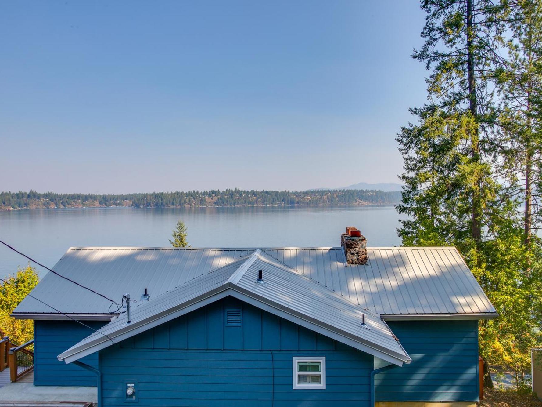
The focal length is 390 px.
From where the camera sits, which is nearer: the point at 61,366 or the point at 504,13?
the point at 61,366

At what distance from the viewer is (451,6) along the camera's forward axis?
640 inches

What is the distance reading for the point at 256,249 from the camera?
12085 millimetres

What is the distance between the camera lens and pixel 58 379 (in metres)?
10.2

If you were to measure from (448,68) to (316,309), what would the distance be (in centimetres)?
1261

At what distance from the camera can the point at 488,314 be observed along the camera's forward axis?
9415 millimetres

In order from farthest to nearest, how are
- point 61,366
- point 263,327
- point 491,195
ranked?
point 491,195 → point 61,366 → point 263,327

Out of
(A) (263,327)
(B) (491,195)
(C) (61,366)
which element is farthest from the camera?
(B) (491,195)

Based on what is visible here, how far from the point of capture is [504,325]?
1335cm

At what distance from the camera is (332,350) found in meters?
7.53

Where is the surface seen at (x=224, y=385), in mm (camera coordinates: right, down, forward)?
(-910, 3520, 7481)

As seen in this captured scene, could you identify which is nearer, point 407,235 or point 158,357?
point 158,357

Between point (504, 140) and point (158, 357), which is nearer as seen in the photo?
point (158, 357)

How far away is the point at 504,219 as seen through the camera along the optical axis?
46.9 feet

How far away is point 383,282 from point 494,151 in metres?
8.87

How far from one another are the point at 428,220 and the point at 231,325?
1107 cm

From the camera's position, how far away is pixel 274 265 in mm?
10554

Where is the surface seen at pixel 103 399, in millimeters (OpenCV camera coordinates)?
(-3273, 3821, 7496)

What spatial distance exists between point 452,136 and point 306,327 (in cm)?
1123

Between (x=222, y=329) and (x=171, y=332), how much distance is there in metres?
0.99

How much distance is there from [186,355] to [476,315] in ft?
22.5

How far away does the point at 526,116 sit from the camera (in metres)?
15.8

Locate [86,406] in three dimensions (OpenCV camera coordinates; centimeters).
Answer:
(-410, 452, 853)
